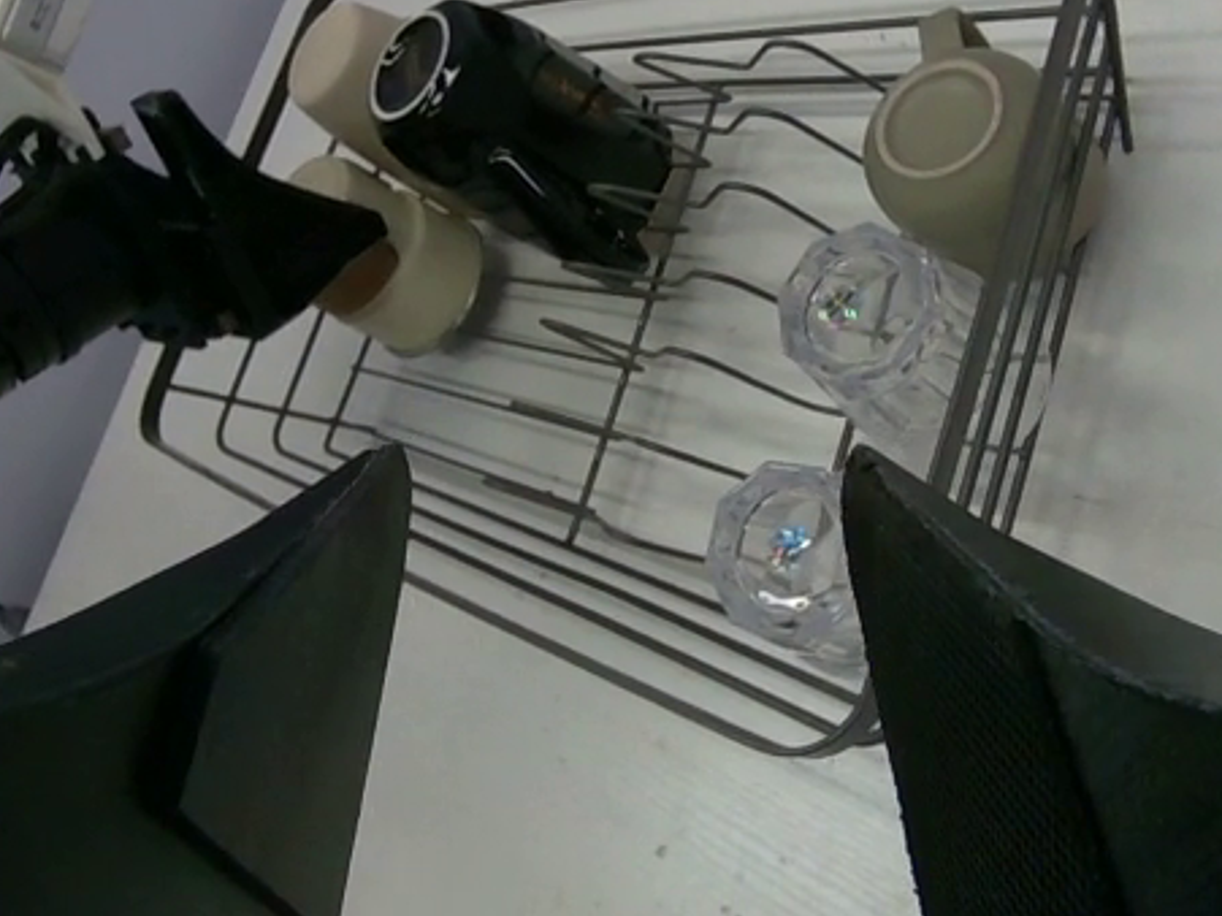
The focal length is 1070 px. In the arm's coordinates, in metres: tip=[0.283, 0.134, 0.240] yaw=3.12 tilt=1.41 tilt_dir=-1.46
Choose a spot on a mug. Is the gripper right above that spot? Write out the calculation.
Mug: pixel (497, 112)
Spot straight below the gripper: (1129, 650)
Offset right in the picture ≈ -0.150 m
Offset up in the picture ≈ 0.197 m
Picture right, in the arm's axes = (cos(yaw), sin(yaw)) = (cos(3.12), sin(3.12)) = (-1.000, 0.022)
Picture up, in the arm's axes = (-sin(yaw), cos(yaw)) = (-0.022, -1.000)
Move = offset right · picture right + offset up · picture up = -0.150 · (-1.000, 0.022) + 0.197 · (-0.022, -1.000) = (0.146, -0.200) m
Goal = tip + move = (0.283, 0.134) + (0.146, -0.200) = (0.429, -0.066) m
Length of the move = √(0.146² + (-0.200)²) = 0.248 m
Lined up (within 0.02 m)? 0.248 ≥ 0.02, so no
